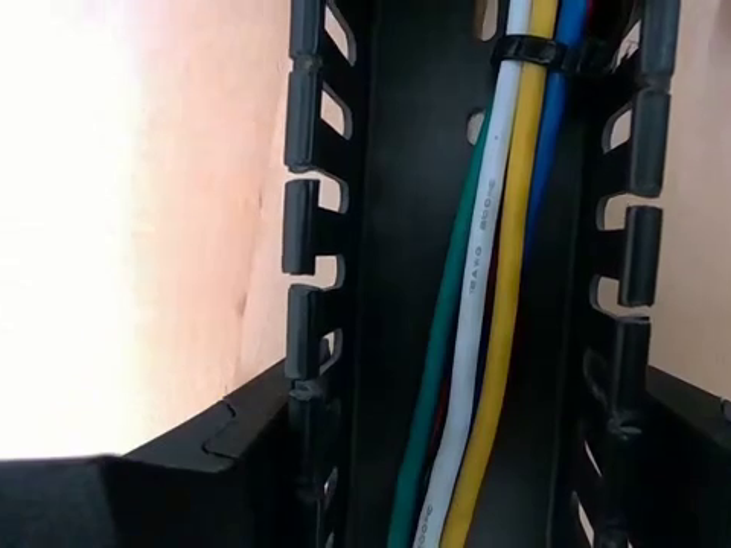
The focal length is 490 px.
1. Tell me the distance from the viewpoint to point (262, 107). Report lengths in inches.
Depth: 4.1in.
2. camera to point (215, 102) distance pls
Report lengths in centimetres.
Somewhere near 10.7cm.
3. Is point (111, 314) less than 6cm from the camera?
No.
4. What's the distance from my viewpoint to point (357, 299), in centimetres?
About 9.9cm from the camera.
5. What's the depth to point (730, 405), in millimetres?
Close to 68mm.
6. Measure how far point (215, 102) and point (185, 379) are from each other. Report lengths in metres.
approx 0.061m
